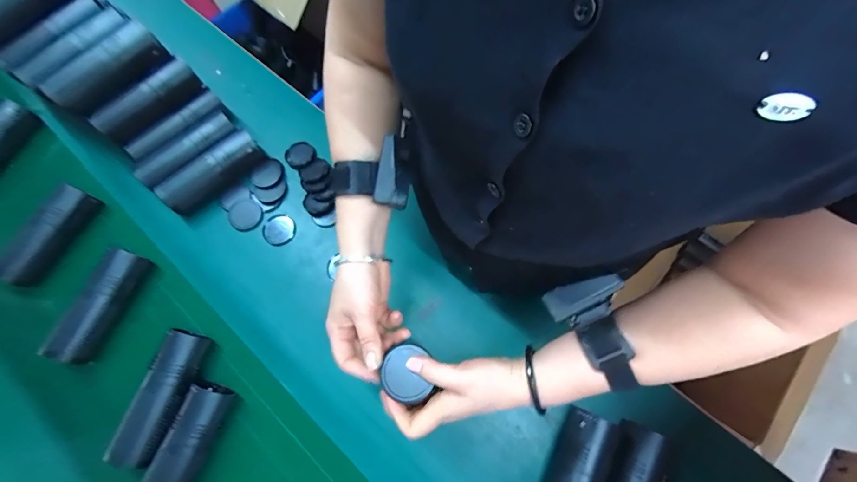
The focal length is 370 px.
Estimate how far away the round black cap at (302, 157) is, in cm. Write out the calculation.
Opposite edges: (288, 165), (313, 146)
Actual size ≈ 5.1 cm
Apparent size = √((313 − 288)² + (165 − 146)²) = 31 px
Distance from the camera = focal length × actual size ÷ apparent size = 370 × 5.1 ÷ 31 = 60.9 cm
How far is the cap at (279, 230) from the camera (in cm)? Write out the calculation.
Opposite edges: (262, 230), (296, 230)
Actual size ≈ 5.3 cm
Apparent size = 296 − 262 = 34 px
Distance from the camera = focal length × actual size ÷ apparent size = 370 × 5.3 ÷ 34 = 57.7 cm
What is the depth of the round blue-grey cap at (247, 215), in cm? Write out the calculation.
Opposite edges: (227, 215), (263, 215)
Actual size ≈ 5.6 cm
Apparent size = 263 − 227 = 36 px
Distance from the camera = focal length × actual size ÷ apparent size = 370 × 5.6 ÷ 36 = 57.6 cm
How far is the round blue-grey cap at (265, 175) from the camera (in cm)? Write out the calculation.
Opposite edges: (250, 175), (284, 175)
Actual size ≈ 5.4 cm
Apparent size = 284 − 250 = 34 px
Distance from the camera = focal length × actual size ÷ apparent size = 370 × 5.4 ÷ 34 = 58.8 cm
